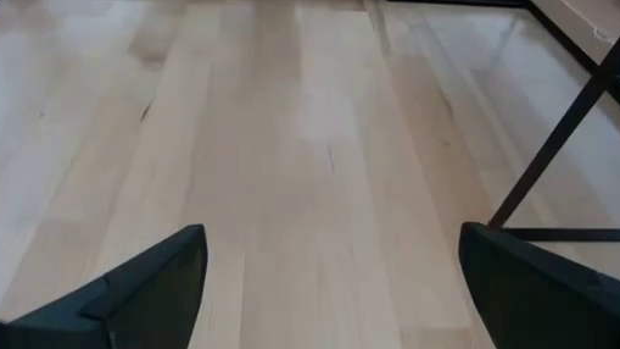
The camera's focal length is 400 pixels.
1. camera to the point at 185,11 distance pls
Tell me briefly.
Along the camera's viewing axis, the point at 185,11 is 49 centimetres out.
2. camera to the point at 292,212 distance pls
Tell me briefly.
Along the camera's viewing axis, the point at 292,212 is 29 centimetres out.
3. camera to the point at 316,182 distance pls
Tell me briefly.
Along the camera's viewing axis, the point at 316,182 is 31 centimetres out.
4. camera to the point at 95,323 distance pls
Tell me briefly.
Along the camera's viewing axis, the point at 95,323 is 6 centimetres out.
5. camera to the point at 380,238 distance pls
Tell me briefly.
Along the camera's viewing axis, the point at 380,238 is 28 centimetres out.
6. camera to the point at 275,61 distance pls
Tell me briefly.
Along the camera's viewing axis, the point at 275,61 is 42 centimetres out.
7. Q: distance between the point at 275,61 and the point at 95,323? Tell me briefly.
The distance from the point at 275,61 to the point at 95,323 is 39 centimetres.
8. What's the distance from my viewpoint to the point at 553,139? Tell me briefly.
In camera coordinates, the point at 553,139 has a depth of 23 centimetres.
